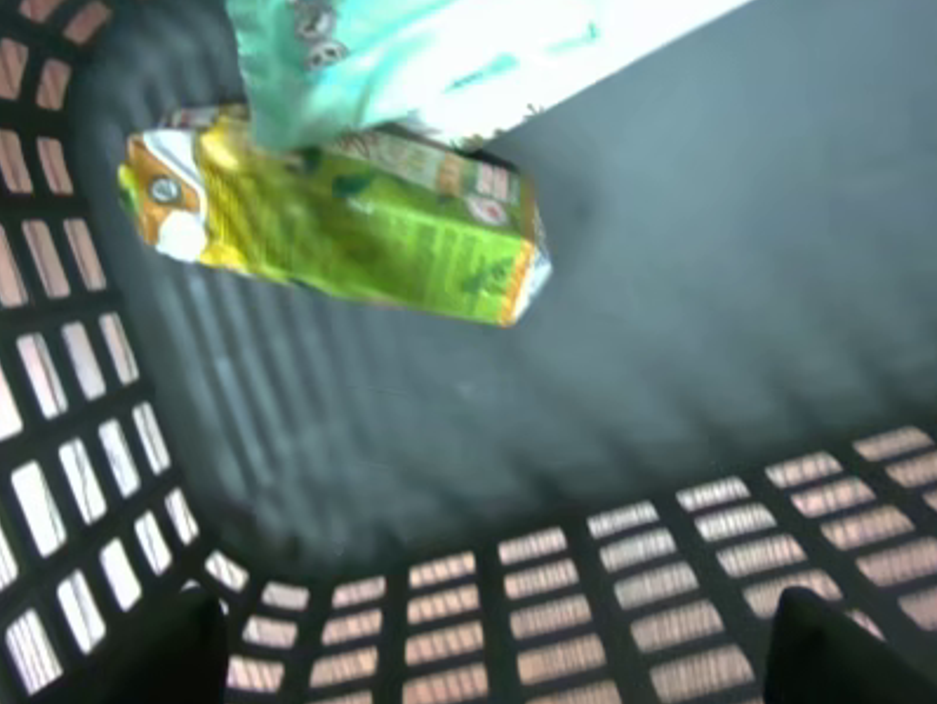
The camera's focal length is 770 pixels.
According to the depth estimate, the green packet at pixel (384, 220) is 23.9 centimetres from the camera.
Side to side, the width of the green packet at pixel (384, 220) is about 5.2 centimetres.
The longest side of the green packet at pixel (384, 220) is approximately 13.9 centimetres.
